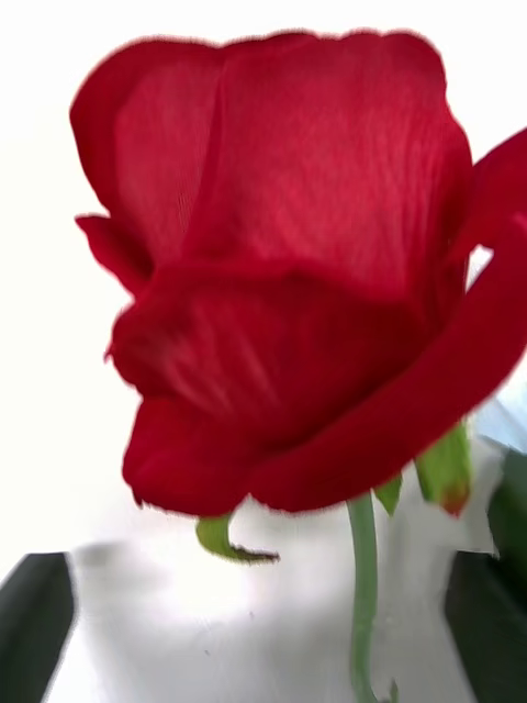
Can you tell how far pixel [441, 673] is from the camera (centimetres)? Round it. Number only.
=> 12
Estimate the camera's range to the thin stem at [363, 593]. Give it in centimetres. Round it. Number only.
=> 12
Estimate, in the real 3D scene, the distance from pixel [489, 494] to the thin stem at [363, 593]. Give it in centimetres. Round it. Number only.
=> 4
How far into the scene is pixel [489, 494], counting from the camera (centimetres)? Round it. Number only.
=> 12
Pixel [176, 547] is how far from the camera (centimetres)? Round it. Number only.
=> 12
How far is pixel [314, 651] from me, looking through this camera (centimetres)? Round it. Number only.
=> 12
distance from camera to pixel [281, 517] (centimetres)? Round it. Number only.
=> 12
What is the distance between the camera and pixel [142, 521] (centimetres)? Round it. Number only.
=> 12
